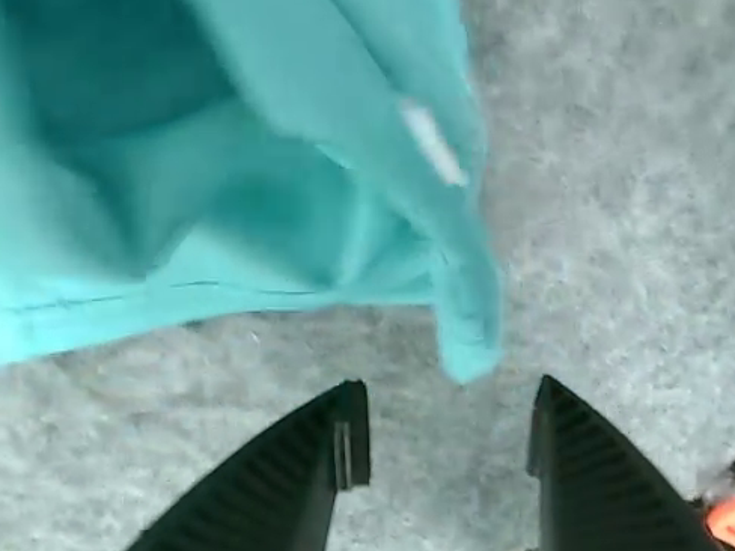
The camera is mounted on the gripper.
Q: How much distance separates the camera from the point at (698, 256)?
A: approx. 0.167 metres
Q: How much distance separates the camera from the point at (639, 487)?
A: approx. 0.097 metres
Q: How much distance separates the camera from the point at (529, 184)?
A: approx. 0.149 metres
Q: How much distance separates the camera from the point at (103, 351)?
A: approx. 0.182 metres
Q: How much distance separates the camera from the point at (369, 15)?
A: approx. 0.120 metres
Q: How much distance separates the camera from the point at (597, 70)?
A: approx. 0.131 metres
